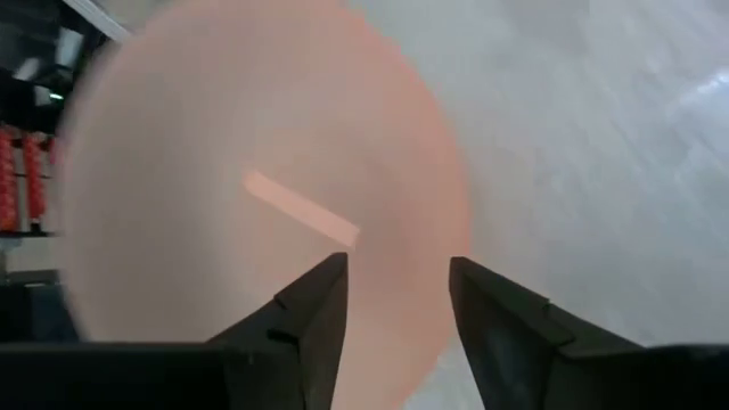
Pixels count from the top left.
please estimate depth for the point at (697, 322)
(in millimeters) 120
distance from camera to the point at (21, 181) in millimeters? 1917
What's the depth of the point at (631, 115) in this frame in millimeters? 134
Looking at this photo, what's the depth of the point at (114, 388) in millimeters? 36
